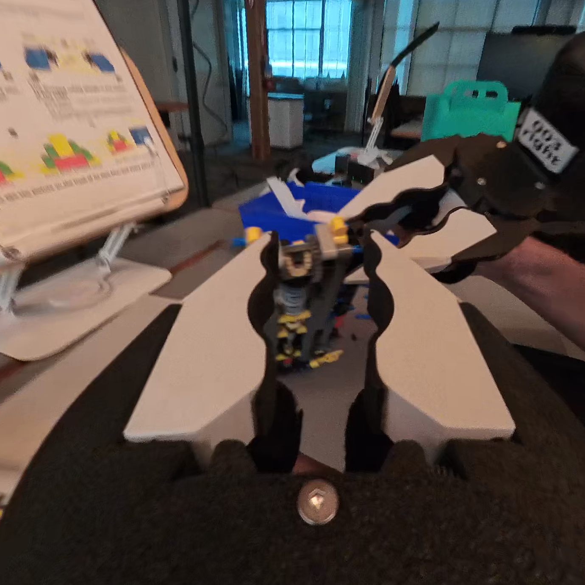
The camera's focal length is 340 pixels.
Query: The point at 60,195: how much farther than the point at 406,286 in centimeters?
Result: Approx. 30.4 cm
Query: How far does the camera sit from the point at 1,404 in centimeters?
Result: Approx. 37.7 cm
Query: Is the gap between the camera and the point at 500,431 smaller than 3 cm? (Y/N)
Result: N
